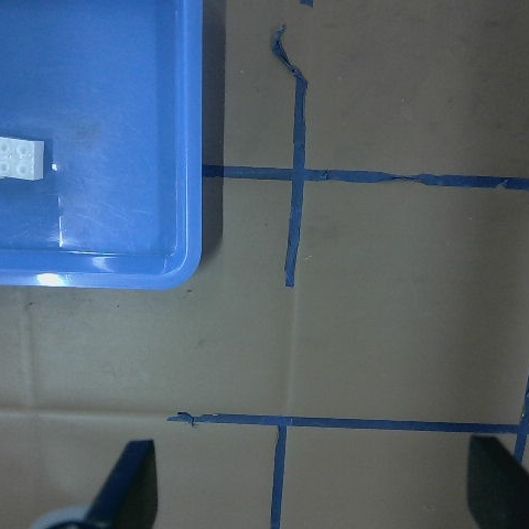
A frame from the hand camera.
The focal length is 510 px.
- camera to the white block seen at (18,157) distance pls
Options: 25.7 cm | 42.0 cm
- 42.0 cm
- Please report the left/right offset of the white block seen at (18,157) from the gripper.
Options: 22.0 cm right | 22.0 cm left
- 22.0 cm left
- Determine, in the wrist camera frame, whether the TCP must shift up or down to point straight at the white block seen at (18,157).
Options: up | down
- up
